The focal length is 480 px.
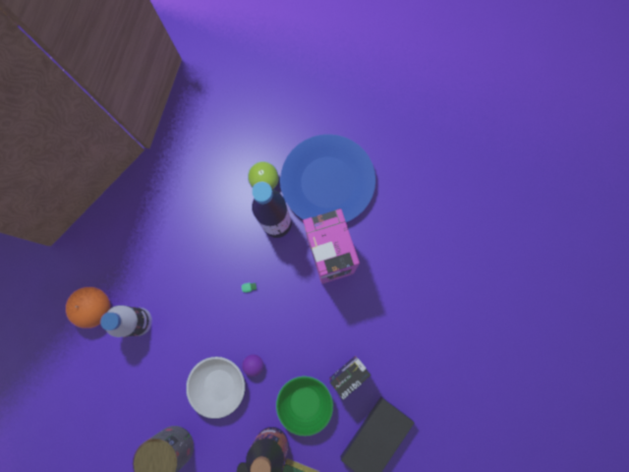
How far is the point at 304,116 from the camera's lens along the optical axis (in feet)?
3.235

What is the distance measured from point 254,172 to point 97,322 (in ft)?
1.323

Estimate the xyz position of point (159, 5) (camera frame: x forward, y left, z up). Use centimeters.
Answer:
(104.1, 34.2, 50.9)

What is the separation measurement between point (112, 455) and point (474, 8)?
1153 millimetres

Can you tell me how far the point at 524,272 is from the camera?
3.012 feet

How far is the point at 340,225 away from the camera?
2.542ft

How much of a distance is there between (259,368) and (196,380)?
0.124 metres

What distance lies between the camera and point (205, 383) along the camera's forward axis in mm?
889

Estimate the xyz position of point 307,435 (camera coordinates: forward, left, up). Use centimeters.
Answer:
(83.6, 1.3, -35.0)

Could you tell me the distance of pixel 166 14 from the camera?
1.037 m

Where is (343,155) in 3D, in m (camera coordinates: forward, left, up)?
(0.960, -0.058, 0.161)

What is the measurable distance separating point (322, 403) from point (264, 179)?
1.415ft

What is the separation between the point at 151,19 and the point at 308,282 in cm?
56.2

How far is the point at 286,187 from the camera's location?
3.082ft

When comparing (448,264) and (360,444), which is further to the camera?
(448,264)

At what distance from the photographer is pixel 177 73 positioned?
1011 mm

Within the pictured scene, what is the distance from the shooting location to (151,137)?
97.3 cm

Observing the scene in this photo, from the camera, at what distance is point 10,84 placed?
2.023 feet

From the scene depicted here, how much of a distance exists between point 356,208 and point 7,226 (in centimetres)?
62.3
